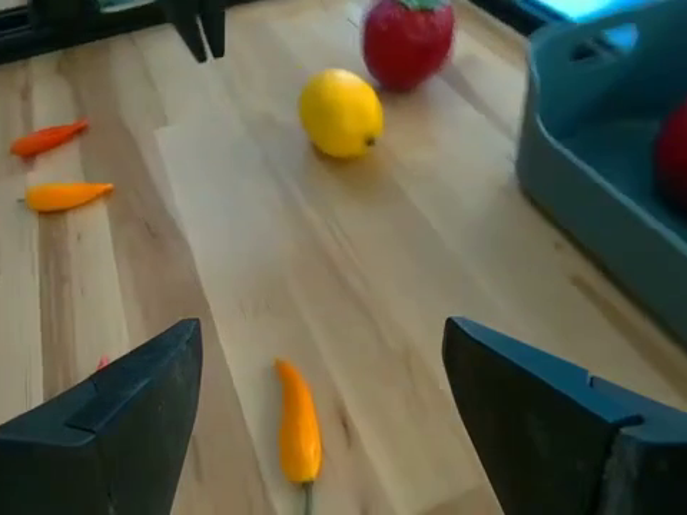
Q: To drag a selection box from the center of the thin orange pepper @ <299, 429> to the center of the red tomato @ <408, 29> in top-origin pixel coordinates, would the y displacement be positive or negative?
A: negative
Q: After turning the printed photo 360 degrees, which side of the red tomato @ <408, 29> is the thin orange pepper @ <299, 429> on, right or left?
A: left
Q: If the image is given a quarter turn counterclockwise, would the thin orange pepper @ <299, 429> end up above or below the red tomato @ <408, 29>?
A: below
